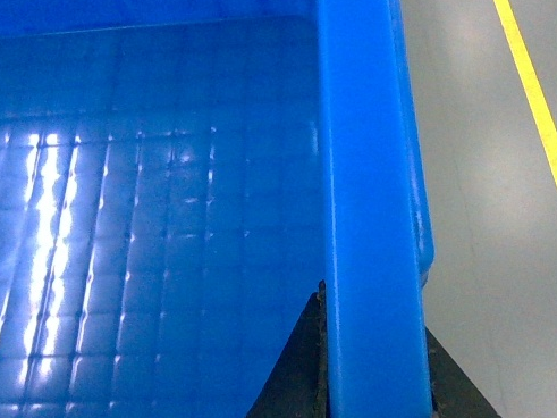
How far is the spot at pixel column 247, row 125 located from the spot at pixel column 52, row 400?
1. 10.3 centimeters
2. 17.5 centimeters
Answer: 2
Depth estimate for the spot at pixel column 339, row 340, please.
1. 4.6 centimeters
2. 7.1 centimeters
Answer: 2
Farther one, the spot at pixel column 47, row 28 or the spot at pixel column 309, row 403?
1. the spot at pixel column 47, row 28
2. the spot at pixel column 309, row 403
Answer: 1
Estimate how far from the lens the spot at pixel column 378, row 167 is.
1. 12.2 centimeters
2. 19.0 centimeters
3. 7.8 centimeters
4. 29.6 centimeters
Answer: 3
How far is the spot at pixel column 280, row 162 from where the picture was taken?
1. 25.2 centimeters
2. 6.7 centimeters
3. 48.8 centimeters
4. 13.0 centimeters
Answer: 1
